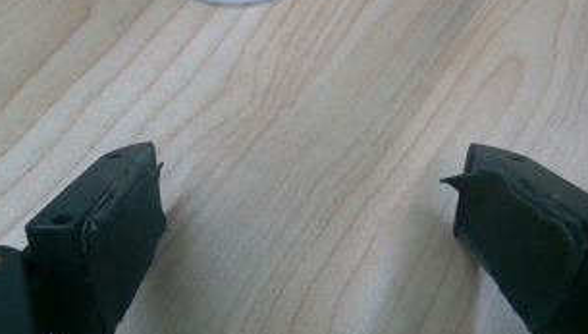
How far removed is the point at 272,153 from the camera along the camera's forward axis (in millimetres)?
113

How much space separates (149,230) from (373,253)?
0.052 meters

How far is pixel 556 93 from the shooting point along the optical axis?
125 millimetres

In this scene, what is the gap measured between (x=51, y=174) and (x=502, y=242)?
107 mm

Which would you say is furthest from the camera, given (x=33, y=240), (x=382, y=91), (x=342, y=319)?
(x=382, y=91)

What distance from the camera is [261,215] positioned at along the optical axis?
10.5 cm

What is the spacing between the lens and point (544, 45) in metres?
0.134

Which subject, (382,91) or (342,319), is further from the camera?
(382,91)

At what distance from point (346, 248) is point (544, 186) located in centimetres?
4.5

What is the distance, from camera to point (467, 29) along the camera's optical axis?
0.135 m

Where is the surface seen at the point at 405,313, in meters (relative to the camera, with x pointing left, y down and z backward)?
(-0.025, 0.033, -0.095)

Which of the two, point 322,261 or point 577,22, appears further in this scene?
point 577,22

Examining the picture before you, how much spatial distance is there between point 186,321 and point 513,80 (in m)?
0.114

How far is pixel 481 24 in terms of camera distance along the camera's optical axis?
0.448ft

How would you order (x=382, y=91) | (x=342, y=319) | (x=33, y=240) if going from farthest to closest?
(x=382, y=91), (x=342, y=319), (x=33, y=240)

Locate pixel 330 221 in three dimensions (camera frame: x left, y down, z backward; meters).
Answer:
(-0.009, 0.014, -0.105)

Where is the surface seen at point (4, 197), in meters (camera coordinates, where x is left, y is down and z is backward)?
(0.074, 0.008, -0.104)

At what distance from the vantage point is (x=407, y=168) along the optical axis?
4.42 inches

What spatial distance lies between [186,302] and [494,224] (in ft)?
0.221

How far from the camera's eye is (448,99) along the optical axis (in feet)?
0.403

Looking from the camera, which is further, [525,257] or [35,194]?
[35,194]

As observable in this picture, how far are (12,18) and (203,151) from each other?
0.081 meters

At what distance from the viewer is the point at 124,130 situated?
114 mm
